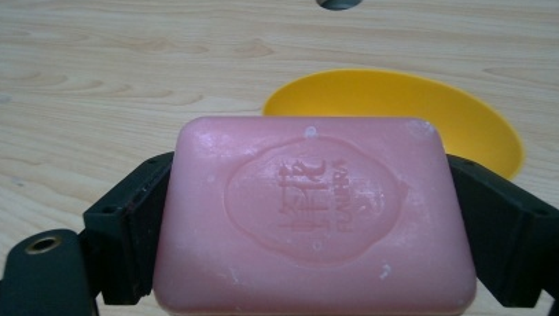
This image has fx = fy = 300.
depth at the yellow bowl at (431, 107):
16.4cm
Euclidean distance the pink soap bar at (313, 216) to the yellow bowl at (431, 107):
12.7cm
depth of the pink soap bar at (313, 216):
7.1cm
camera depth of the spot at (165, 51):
30.5cm
